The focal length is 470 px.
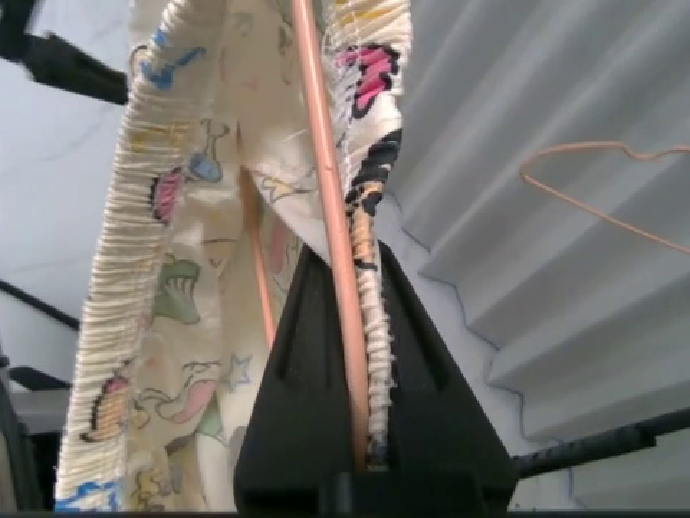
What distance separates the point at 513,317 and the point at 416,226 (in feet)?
1.474

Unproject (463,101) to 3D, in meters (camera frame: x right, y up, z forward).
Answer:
(0.355, 0.478, 1.441)

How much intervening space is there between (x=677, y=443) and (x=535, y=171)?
73.0 centimetres

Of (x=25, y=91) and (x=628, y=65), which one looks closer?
(x=628, y=65)

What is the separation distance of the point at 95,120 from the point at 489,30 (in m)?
1.229

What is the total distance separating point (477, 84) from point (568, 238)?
513mm

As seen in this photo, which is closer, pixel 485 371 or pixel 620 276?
pixel 620 276

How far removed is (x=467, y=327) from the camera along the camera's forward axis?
157.1 cm

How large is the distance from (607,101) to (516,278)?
20.43 inches

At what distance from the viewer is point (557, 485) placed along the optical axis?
4.525 feet

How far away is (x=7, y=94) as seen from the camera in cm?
135.8

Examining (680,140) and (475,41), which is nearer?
(680,140)

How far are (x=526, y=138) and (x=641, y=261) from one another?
0.415 meters

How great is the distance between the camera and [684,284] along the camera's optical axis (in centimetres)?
103.1

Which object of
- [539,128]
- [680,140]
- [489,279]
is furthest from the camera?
[489,279]

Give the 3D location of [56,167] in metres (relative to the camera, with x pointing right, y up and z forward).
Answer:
(-0.853, 0.270, 1.292)

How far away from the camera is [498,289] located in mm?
1458

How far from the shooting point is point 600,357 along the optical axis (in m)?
1.233

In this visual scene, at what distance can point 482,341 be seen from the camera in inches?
61.48

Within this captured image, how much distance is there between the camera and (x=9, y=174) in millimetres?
1220

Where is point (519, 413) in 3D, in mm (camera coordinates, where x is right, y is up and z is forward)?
(527, -471, 1458)

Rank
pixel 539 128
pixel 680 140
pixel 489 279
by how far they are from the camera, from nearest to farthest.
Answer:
pixel 680 140 → pixel 539 128 → pixel 489 279

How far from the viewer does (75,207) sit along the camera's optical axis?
125.0cm
